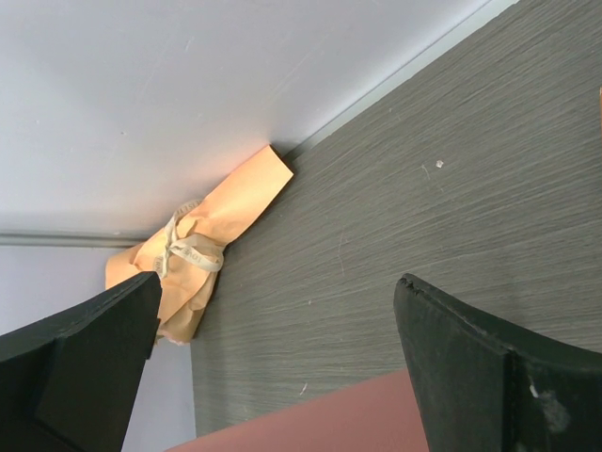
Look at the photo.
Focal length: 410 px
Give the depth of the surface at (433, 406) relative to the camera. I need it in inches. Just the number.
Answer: 4.4
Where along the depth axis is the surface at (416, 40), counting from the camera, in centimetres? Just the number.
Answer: 43.3
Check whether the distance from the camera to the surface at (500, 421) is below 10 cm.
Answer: Yes
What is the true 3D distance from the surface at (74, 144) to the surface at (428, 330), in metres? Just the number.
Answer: 0.570
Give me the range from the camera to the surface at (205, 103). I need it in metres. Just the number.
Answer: 0.494
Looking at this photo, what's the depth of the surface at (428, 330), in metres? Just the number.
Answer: 0.116
